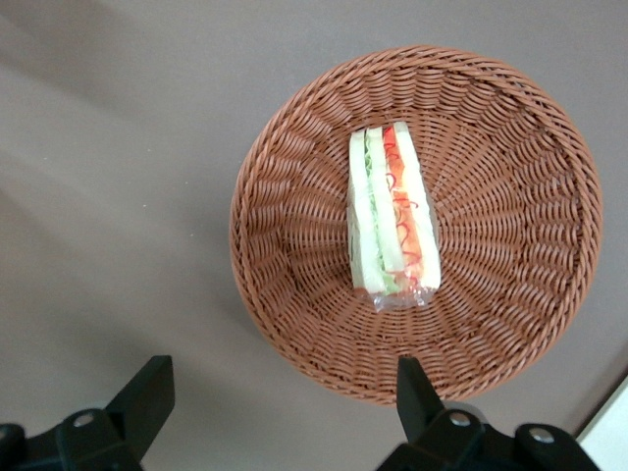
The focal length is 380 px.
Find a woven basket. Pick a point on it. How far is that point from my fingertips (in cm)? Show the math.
Where the fingertips would meet: at (288, 362), depth ≈ 16.3 cm
Woven basket: at (511, 177), depth ≈ 33.2 cm
Forward = object depth - fingertip depth = 33.2 - 16.3 = 16.9 cm
Right of the fingertips ≈ 18.3 cm
Down from the fingertips ≈ -10.8 cm
Distance = √(forward² + right² + down²) = √(16.9² + 18.3² + (-10.8)²) = 27.2 cm
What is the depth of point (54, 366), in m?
0.404
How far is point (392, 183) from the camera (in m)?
0.272
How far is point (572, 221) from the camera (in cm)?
30.0
